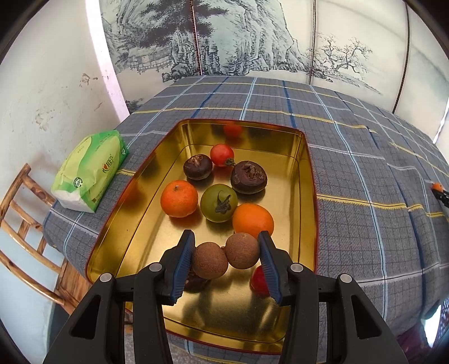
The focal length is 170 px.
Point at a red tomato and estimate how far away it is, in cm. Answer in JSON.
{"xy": [222, 154], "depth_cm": 21.2}
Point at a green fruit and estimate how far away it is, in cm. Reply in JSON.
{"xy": [219, 202], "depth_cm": 15.5}
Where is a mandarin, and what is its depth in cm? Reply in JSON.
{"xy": [180, 196], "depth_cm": 16.4}
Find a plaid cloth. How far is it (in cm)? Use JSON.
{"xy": [371, 195], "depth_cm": 18.6}
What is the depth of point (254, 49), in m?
0.532
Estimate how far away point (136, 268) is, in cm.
15.0
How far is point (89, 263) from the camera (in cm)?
10.4
